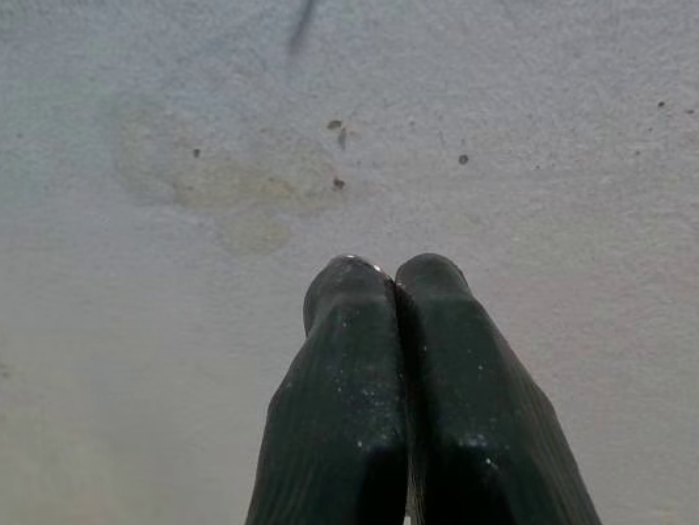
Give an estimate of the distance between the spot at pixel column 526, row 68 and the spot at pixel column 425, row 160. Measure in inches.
Close to 2.0 in.
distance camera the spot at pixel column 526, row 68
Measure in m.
0.189 m.
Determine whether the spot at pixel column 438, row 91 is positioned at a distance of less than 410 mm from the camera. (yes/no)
yes
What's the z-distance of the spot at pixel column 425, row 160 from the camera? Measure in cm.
Approximately 21.8 cm.
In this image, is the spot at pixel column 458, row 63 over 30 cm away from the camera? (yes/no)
no
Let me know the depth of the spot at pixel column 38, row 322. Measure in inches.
The spot at pixel column 38, row 322 sits about 13.5 in away.
